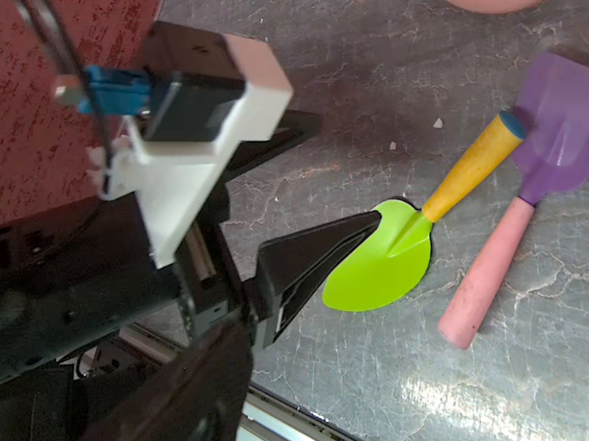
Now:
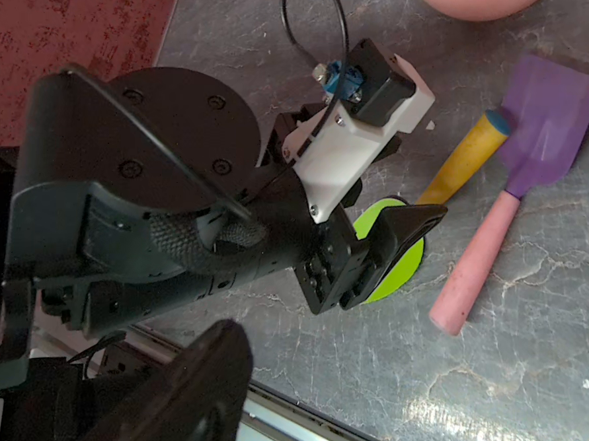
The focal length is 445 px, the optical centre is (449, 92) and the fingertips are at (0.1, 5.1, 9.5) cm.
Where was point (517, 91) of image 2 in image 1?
[533, 90]
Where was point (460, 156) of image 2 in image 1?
[471, 158]
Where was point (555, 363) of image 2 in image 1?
[571, 380]
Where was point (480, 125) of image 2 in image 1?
[493, 125]
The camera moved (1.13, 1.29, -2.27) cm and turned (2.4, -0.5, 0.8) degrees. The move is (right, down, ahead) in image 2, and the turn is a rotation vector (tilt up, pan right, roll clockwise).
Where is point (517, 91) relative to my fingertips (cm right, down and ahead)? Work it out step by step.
Same point in image 1: (533, 90)
Lens distortion: small
Without the rotation = (533, 90) rotated by (-2.4, 0.5, -0.8) degrees = (537, 107)
Parallax in x = 537 - 517 = 20 px
Pixels from centre = 537 - 449 = 88 px
Depth = (focal length · move right - pixels from centre · move ahead) / parallax = (445 · 1.13 - 88 · (-2.27)) / 20 = (502.85 - (-199.76)) / 20 = 702.61 / 20 = 35.1 cm
Right of the camera = (x - centre x) · depth / focal length = (517 - 449) · 35.1 / 445 = 5.4 cm
Down from the camera = (y - centre y) · depth / focal length = (91 - 92) · 35.1 / 445 = -0.1 cm
From the fingertips = (right, down, depth) - fingertips = (5.4, -0.1, 35.1) - (0.1, 5.1, 9.5) = (5.3, -5.2, 25.6) cm
Is that point where the fingertips would close? no
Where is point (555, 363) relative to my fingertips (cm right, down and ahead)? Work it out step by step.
Same point in image 1: (571, 380)
Lens distortion: small
Without the rotation = (571, 380) rotated by (-2.4, 0.5, -0.8) degrees = (583, 406)
Parallax in y = 406 - 363 = 43 px
Pixels from centre = 406 - 92 = 314 px
Depth = (focal length · move down - pixels from centre · move ahead) / parallax = (445 · 1.29 - 314 · (-2.27)) / 43 = (574.05 - (-712.78)) / 43 = 1286.83 / 43 = 29.9 cm
Right of the camera ≈ 7.2 cm
Down from the camera ≈ 17.0 cm
From the fingertips = (right, down, depth) - fingertips = (7.2, 17.0, 29.9) - (0.1, 5.1, 9.5) = (7.1, 11.9, 20.4) cm
Is that point where the fingertips would close? no
